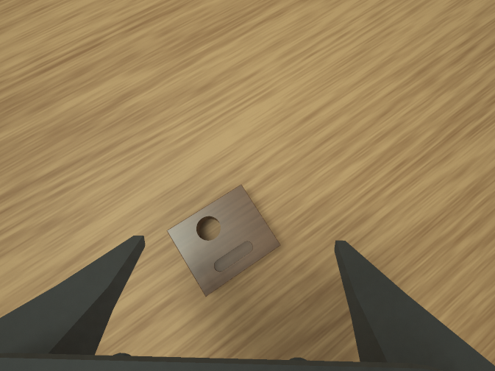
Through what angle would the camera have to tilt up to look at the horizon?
Approx. 78°
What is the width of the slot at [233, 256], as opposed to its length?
Approx. 8mm
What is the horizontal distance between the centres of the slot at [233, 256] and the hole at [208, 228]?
Approx. 27mm
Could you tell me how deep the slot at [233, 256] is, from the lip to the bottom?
Approx. 4mm
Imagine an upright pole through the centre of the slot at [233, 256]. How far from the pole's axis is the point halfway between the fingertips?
Approx. 7mm
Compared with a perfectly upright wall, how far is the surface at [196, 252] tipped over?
Approx. 90°
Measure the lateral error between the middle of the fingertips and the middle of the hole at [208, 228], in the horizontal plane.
Approx. 24mm
